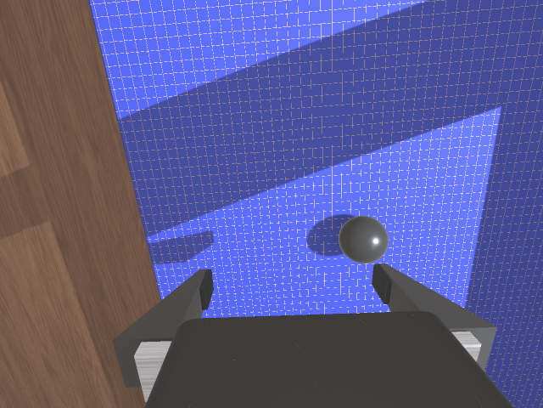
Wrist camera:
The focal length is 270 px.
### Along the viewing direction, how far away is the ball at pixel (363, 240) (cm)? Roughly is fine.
Estimated at 21 cm.

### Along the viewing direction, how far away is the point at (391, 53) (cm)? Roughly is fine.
Estimated at 20 cm.

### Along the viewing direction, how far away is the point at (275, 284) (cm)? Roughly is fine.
Estimated at 27 cm.

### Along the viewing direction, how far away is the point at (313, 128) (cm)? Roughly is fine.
Estimated at 22 cm.

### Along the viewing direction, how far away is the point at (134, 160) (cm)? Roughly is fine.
Estimated at 23 cm.

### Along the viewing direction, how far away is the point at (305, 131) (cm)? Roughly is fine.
Estimated at 22 cm.

